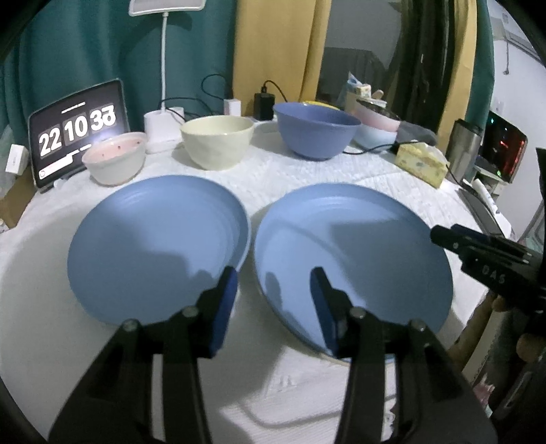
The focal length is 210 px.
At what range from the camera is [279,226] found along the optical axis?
7.84 inches

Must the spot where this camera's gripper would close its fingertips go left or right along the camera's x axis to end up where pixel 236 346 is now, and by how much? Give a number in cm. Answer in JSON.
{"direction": "left", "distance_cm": 2.5}

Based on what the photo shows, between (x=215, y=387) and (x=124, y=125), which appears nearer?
(x=215, y=387)

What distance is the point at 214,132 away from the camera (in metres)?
0.35

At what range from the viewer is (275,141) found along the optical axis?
0.43 metres

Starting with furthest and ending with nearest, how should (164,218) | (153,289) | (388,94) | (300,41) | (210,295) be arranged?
1. (388,94)
2. (300,41)
3. (164,218)
4. (153,289)
5. (210,295)

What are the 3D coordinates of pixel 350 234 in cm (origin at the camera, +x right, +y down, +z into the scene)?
(8.4, 1.5, 21.1)

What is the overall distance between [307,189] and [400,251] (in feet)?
0.40

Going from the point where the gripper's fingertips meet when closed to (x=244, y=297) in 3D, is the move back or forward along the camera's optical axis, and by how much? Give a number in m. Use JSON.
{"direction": "forward", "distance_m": 0.031}

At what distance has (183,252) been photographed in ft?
0.60

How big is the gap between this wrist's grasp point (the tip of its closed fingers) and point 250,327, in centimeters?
5.1

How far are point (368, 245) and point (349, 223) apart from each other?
0.109 feet

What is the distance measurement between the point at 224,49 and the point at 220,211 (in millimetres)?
441

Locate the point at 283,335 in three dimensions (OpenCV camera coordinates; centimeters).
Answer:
(0.8, 8.6, 14.1)

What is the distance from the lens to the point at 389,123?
359 mm

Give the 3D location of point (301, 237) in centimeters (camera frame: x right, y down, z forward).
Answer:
(2.9, 1.6, 20.0)

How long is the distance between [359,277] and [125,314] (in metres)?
0.20

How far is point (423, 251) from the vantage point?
17.9 cm

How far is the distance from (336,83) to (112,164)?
3.626ft

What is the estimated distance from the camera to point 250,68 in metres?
0.40

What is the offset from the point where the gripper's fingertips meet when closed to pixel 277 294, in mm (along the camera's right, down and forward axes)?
(5, 21, 20)

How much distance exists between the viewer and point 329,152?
0.34 m

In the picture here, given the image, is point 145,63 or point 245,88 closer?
point 145,63

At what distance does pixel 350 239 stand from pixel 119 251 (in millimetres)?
240

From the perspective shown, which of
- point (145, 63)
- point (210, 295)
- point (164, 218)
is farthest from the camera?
point (145, 63)

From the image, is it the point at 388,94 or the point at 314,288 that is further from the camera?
the point at 388,94

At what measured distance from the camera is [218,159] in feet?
0.96
